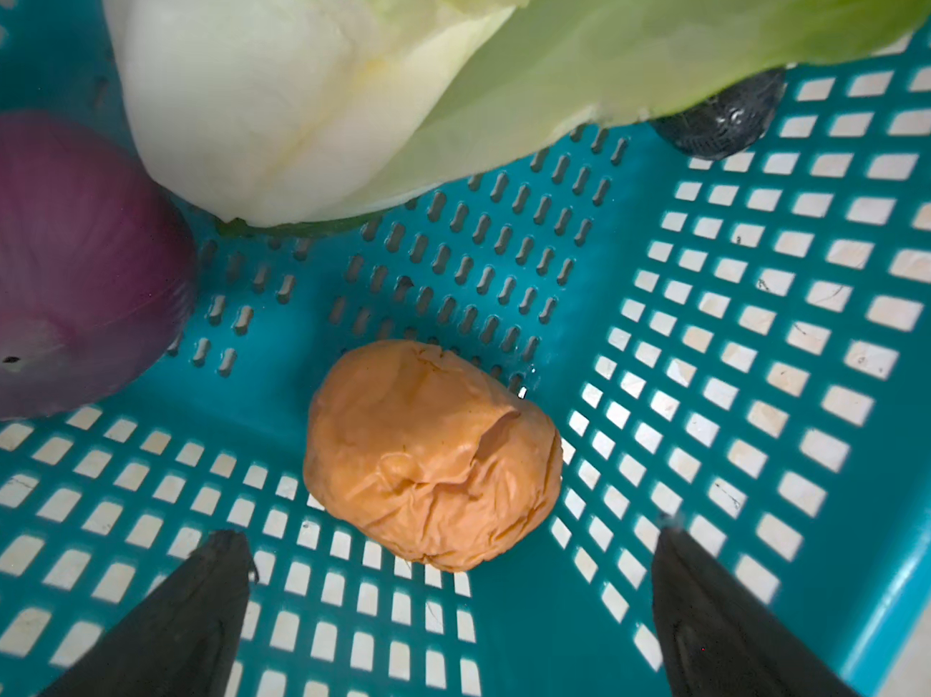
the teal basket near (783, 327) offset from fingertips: Right by 93 mm, up by 20 mm, forward by 50 mm.
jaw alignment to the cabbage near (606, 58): Right by 31 mm, up by 83 mm.
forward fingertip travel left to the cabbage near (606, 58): 36 mm.
